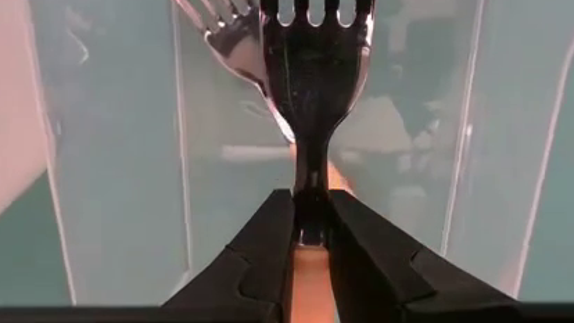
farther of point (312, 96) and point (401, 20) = point (401, 20)
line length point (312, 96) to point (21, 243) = 8.4 in
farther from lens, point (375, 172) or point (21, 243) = point (21, 243)
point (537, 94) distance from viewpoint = 7.1 in
